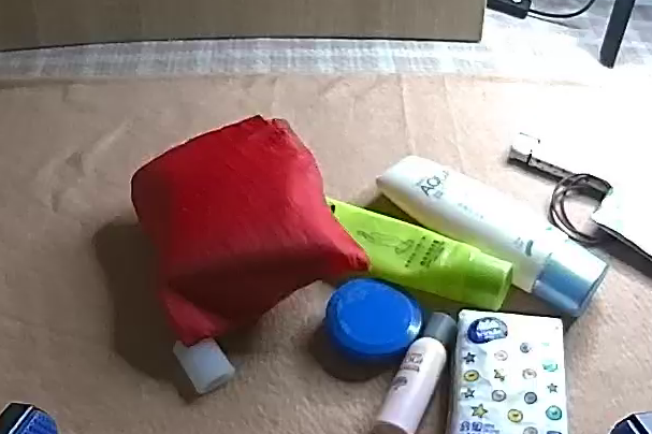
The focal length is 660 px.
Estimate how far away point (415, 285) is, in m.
0.34
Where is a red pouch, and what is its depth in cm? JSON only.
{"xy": [232, 207], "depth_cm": 33.5}
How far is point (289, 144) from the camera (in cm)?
36.1
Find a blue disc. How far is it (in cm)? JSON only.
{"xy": [370, 319], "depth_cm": 33.1}
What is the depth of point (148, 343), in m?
0.33
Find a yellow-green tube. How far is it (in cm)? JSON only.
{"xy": [411, 256], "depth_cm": 35.3}
